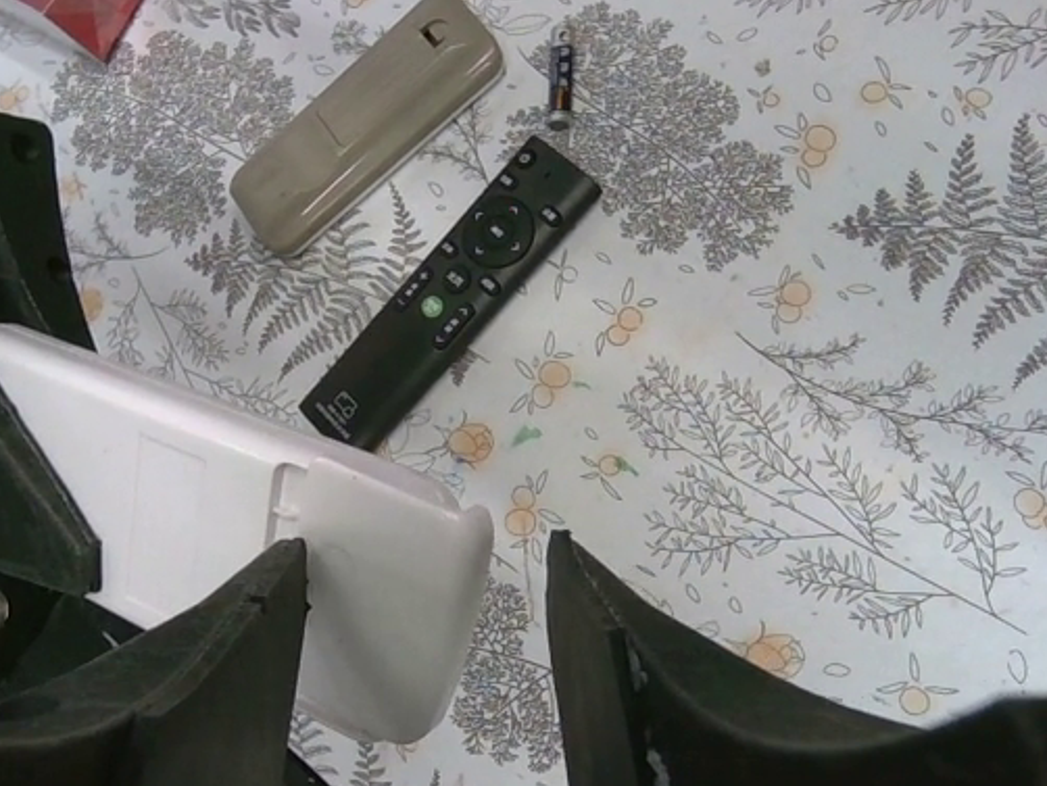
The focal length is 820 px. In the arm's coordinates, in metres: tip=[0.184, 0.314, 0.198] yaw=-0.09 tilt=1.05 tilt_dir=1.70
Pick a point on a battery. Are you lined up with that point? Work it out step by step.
Battery: at (562, 40)
Where the gripper would land if it went straight down: (426, 560)
Gap right in the image: about -0.007 m, after correcting for the viewing angle (in raw pixels, the point is right of the landing spot)
Gap up in the image: about 0.216 m
Image right, in the arm's axes = (cos(yaw), sin(yaw)) = (cos(-0.09), sin(-0.09)) = (0.996, -0.090)
Image up, in the arm's axes = (-sin(yaw), cos(yaw)) = (0.090, 0.996)
Move = gap right * image right + gap up * image up = -0.007 * (0.996, -0.090) + 0.216 * (0.090, 0.996) = (0.012, 0.216) m
New position = tip + move = (0.184, 0.314) + (0.012, 0.216) = (0.196, 0.530) m
Length of the move = sqrt(0.012^2 + 0.216^2) = 0.216 m
Lined up (within 0.02 m)? 0.216 >= 0.02, so no
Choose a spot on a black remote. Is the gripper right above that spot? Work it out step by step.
Black remote: at (543, 194)
Where the gripper would land if it went straight down: (426, 560)
Gap right in the image: about -0.015 m, after correcting for the viewing angle (in raw pixels, the point is right of the landing spot)
Gap up in the image: about 0.146 m
Image right, in the arm's axes = (cos(yaw), sin(yaw)) = (cos(-0.09), sin(-0.09)) = (0.996, -0.090)
Image up, in the arm's axes = (-sin(yaw), cos(yaw)) = (0.090, 0.996)
Move = gap right * image right + gap up * image up = -0.015 * (0.996, -0.090) + 0.146 * (0.090, 0.996) = (-0.002, 0.147) m
New position = tip + move = (0.184, 0.314) + (-0.002, 0.147) = (0.182, 0.461) m
Length of the move = sqrt((-0.002)^2 + 0.147^2) = 0.147 m
Lined up (within 0.02 m)? 0.147 >= 0.02, so no
